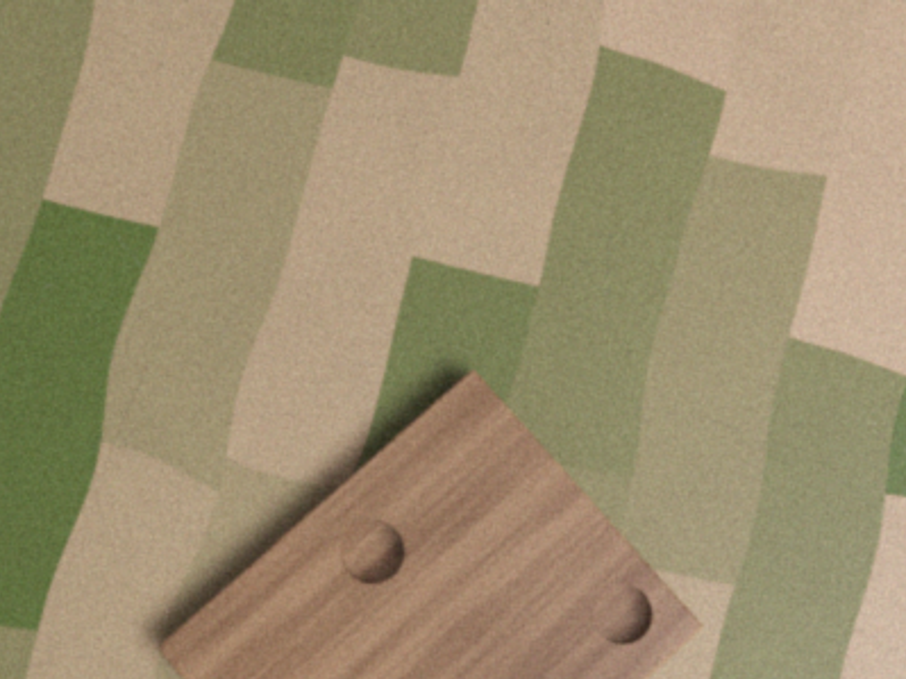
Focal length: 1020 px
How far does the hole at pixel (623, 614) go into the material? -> Roughly 0.4 centimeters.
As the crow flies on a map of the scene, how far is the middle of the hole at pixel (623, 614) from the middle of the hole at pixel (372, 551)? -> Roughly 6.1 centimeters.
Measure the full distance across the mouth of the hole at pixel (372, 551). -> Roughly 1.5 centimeters.
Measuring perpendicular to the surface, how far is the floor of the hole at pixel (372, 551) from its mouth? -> Roughly 0.5 centimeters.
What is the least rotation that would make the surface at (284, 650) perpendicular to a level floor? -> Roughly 90 deg.
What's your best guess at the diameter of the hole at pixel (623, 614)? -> Roughly 1.4 centimeters.
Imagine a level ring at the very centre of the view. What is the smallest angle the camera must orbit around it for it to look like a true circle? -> Roughly 9 deg.
